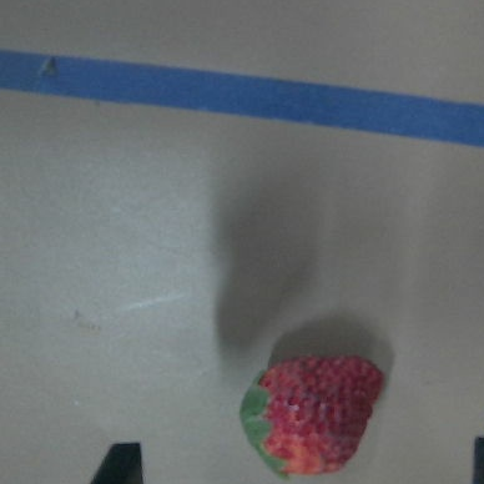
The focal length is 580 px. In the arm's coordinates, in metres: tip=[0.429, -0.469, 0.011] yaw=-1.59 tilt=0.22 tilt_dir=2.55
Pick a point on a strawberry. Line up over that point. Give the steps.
Strawberry: at (307, 408)
Where the gripper would land: (305, 457)
Gap right in the picture ≈ 0.002 m
Gap up in the picture ≈ 0.021 m
Picture right, in the arm's axes = (cos(yaw), sin(yaw)) = (cos(-1.59), sin(-1.59)) = (-0.019, -1.000)
Picture up, in the arm's axes = (-sin(yaw), cos(yaw)) = (1.000, -0.019)
Move = gap right × picture right + gap up × picture up = 0.002 × (-0.019, -1.000) + 0.021 × (1.000, -0.019) = (0.021, -0.002) m
Goal = tip + move = (0.429, -0.469) + (0.021, -0.002) = (0.450, -0.471) m
Length of the move = √(0.021² + (-0.002)²) = 0.021 m
Lined up before moving (within 0.02 m)? 0.021 ≥ 0.02, so no
